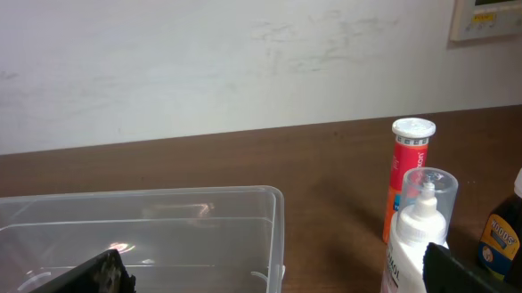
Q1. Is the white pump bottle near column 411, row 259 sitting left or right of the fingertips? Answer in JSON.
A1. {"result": "right"}

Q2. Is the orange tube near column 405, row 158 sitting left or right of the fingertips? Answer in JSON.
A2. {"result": "right"}

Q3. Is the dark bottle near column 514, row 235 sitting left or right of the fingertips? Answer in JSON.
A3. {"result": "right"}

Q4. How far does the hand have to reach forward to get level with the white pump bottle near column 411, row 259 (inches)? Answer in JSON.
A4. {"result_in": 2.7}

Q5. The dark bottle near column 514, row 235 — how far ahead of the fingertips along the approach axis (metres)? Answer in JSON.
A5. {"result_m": 0.114}

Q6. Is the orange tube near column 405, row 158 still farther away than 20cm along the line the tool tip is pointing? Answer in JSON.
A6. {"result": false}

